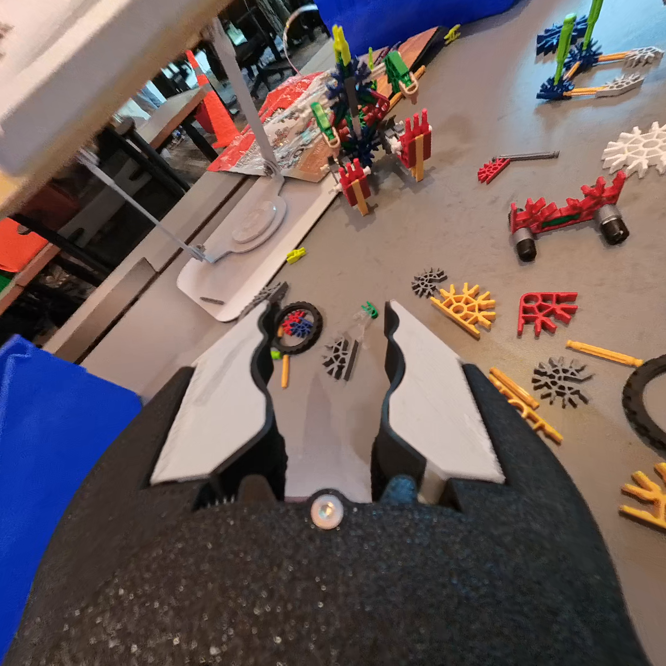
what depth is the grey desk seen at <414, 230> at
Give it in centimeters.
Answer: It's about 21.7 cm away.
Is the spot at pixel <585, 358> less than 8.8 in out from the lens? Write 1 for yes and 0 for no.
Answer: 1
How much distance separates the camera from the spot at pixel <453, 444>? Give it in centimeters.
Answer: Maybe 6.7 cm.
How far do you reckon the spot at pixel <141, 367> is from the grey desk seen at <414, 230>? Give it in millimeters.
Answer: Roughly 312 mm in a straight line.
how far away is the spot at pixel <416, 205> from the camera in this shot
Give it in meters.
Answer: Estimated at 0.229 m.
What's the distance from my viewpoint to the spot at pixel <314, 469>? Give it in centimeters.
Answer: Looks like 16.5 cm.
